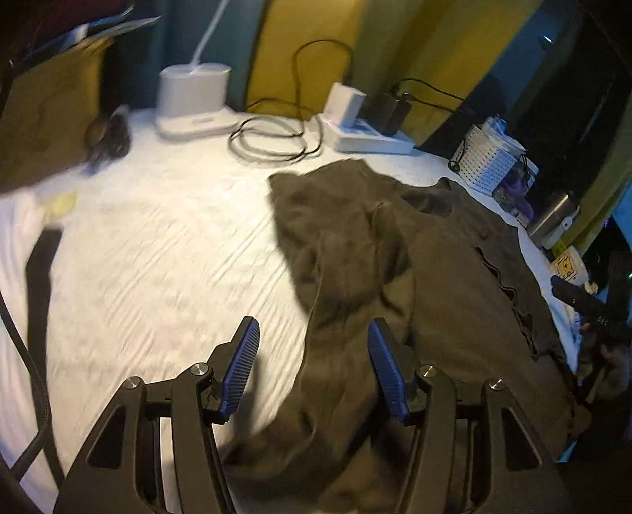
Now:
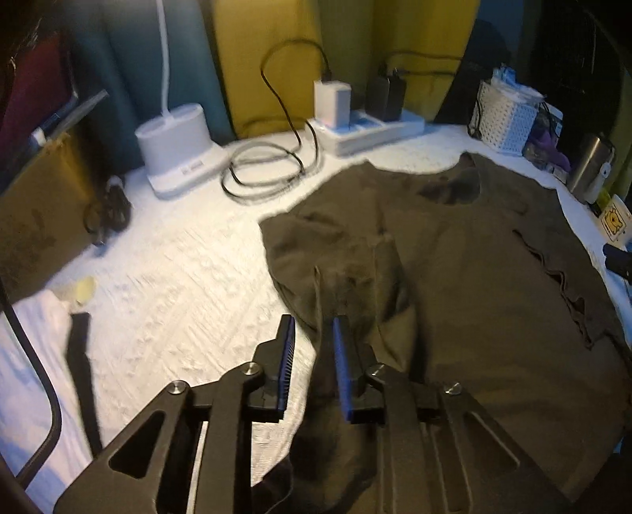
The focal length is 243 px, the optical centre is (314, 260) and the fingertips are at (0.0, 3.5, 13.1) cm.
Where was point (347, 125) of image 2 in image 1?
[350, 127]
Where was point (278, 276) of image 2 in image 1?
[289, 222]
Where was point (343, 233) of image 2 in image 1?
[348, 200]
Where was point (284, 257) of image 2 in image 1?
[296, 208]
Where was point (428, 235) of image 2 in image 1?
[408, 230]
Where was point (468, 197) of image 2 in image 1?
[441, 212]
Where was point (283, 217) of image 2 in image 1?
[295, 176]
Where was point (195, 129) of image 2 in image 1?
[217, 87]
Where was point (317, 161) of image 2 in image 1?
[319, 148]
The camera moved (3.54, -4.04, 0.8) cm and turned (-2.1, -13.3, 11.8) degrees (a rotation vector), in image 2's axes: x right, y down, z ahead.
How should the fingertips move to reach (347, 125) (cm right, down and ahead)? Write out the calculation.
In image 1: (350, 127)
Lens distortion: too large to triangulate
Depth by eye ≈ 27.5 cm
Right of the camera ≈ 4.2 cm
Down from the camera ≈ -17.4 cm
Offset = (right, down, depth) - fingertips = (4.2, -17.4, 27.5) - (0.0, 3.5, 13.1) = (4.2, -20.9, 14.4) cm
Would closing now pinch that exact spot? no
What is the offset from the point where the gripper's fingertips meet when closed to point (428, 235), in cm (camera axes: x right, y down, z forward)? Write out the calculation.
In image 1: (408, 230)
Lens distortion: small
With the camera's turn undone = (408, 230) rotated by (2.1, 13.3, -11.8) degrees = (470, 189)
Shift in y = 189 - 235 = -46 px
Pixels from centre = 189 - 260 = -71 px
Depth = (focal length · move down - pixels from centre · move ahead) / shift = (243 · (-4.04) - (-71) · 0.8) / (-46) = (-981.72 - (-56.8)) / (-46) = -924.92 / (-46) = 20.1 cm
Right of the camera ≈ 10.2 cm
Down from the camera ≈ -2.3 cm
Offset = (right, down, depth) - fingertips = (10.2, -2.3, 20.1) - (0.0, 3.5, 13.1) = (10.2, -5.8, 7.0) cm
Would closing now pinch that exact spot? no
